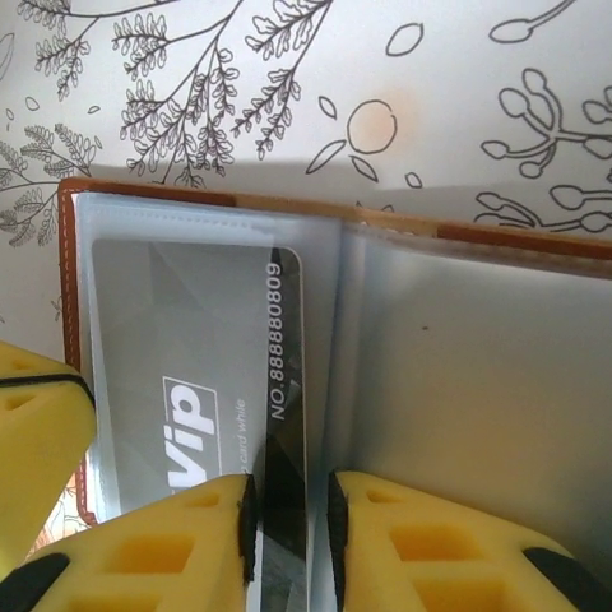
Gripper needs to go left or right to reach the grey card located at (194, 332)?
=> left
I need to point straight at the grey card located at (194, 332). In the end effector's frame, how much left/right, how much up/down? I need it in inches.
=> left: 0.8 inches, up: 1.0 inches
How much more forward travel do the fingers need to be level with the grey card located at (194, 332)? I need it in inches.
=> 0.7 inches
